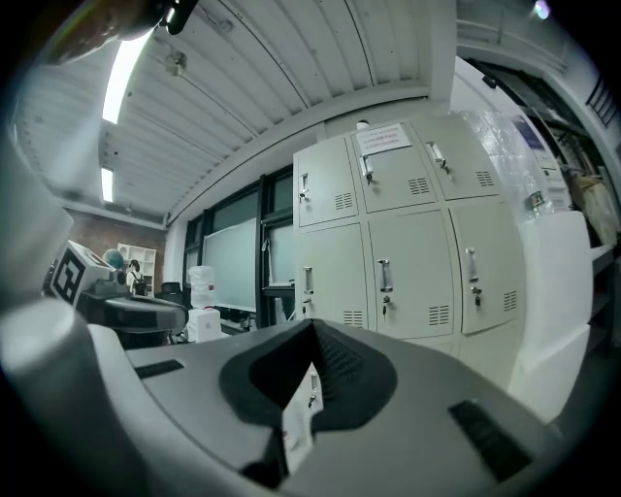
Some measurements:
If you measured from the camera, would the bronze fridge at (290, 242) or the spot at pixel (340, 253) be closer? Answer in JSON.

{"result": null}

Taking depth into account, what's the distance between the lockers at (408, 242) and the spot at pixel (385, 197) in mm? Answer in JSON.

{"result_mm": 183}

